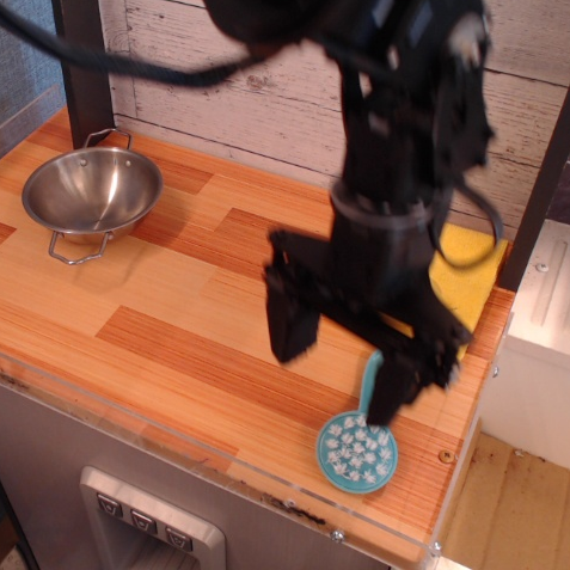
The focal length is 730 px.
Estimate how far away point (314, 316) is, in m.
0.36
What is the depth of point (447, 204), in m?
0.30
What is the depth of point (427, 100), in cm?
27.3
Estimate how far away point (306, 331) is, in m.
0.36
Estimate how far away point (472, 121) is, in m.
0.26
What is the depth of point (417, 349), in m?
0.30
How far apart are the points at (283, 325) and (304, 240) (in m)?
0.04
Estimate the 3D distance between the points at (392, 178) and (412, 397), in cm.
9.9
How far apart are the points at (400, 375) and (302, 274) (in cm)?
6.6
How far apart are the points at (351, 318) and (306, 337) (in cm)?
4.6
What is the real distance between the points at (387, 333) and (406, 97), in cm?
10.1
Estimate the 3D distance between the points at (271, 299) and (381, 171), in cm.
9.7
